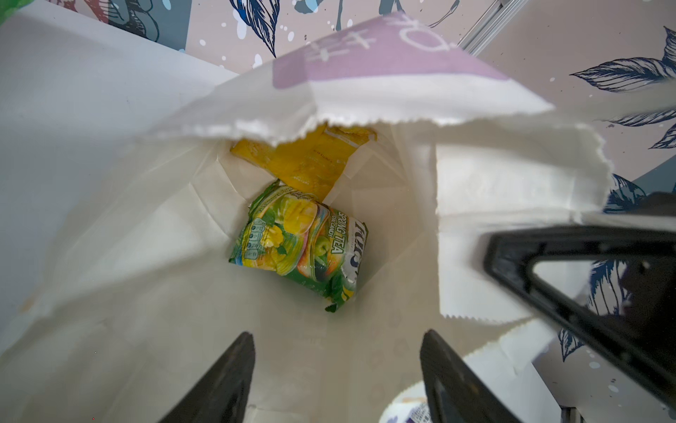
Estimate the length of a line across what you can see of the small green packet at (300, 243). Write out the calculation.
Real span ≈ 11.8 cm
Endpoints: (248, 217), (358, 272)
Apparent span = √((358 − 248)² + (272 − 217)²) = 123 px
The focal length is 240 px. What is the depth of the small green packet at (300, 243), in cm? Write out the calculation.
Distance = focal length × real span / apparent span = 240 × 11.8 / 123 = 23.0 cm
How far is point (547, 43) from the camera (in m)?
0.50
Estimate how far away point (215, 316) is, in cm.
19.8
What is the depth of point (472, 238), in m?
0.10
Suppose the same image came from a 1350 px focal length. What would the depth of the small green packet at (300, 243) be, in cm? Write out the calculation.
Distance = focal length × real span / apparent span = 1350 × 11.8 / 123 = 129.5 cm
